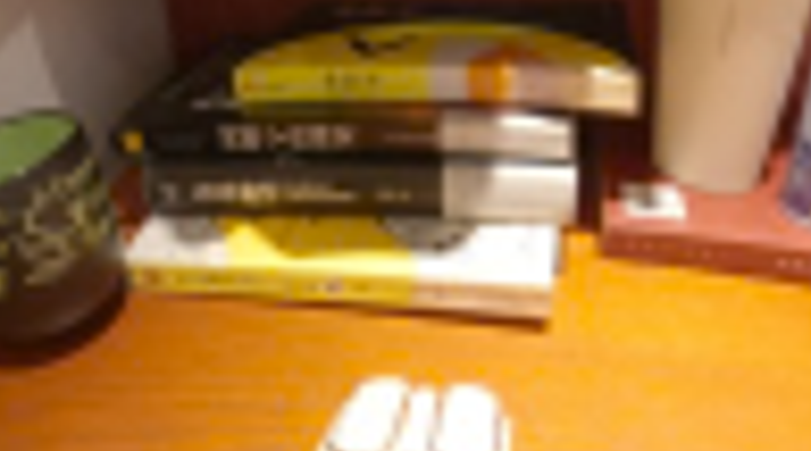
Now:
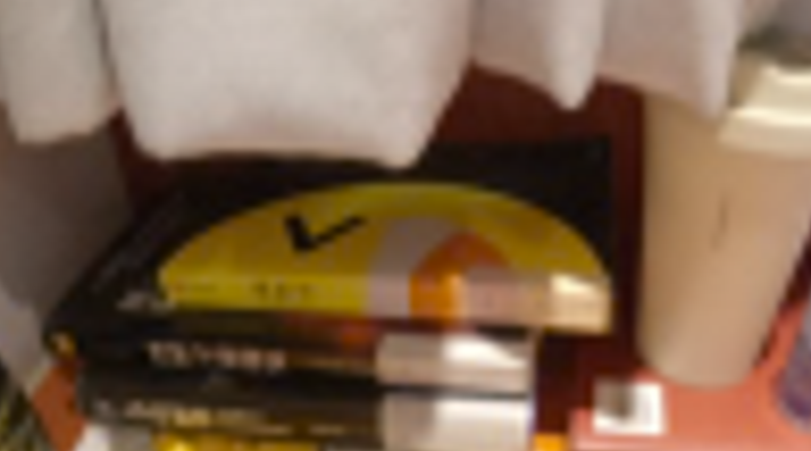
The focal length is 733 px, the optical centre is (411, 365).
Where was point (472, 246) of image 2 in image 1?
[516, 50]
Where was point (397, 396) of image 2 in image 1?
[456, 163]
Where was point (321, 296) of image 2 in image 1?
[387, 84]
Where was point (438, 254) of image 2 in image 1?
[489, 53]
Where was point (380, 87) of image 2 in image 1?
out of view
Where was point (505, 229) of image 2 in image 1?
[543, 41]
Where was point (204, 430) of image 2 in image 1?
[270, 206]
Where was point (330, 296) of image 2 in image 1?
[395, 83]
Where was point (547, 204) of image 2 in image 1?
[574, 33]
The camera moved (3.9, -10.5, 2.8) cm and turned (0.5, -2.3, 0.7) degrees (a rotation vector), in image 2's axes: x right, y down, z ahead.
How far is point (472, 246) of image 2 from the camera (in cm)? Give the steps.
Same point in image 1: (516, 50)
Lens distortion: too large to triangulate
Depth by eye ≈ 31.8 cm
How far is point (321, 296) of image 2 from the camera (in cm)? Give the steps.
Same point in image 1: (387, 84)
Lens distortion: too large to triangulate
Depth by eye ≈ 31.6 cm
